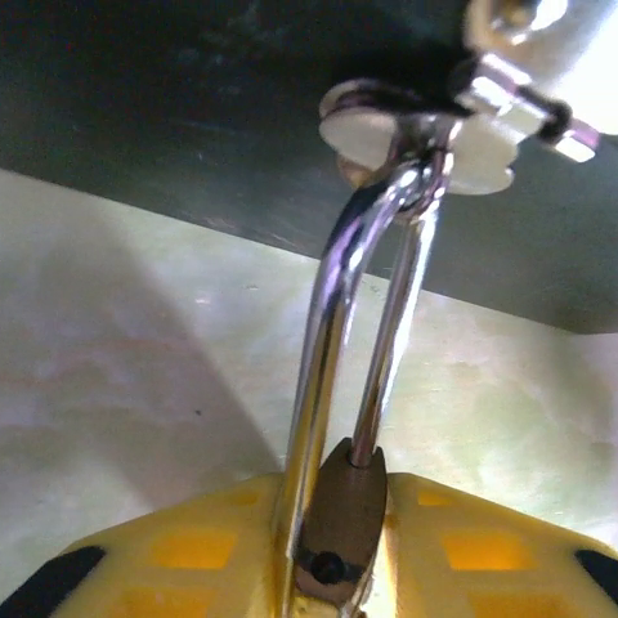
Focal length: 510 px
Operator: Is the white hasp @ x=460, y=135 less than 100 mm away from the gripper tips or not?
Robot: yep
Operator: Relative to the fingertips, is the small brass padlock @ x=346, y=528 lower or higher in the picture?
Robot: lower
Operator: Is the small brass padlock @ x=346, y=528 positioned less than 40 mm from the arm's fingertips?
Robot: yep
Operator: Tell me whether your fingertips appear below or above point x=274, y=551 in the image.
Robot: above
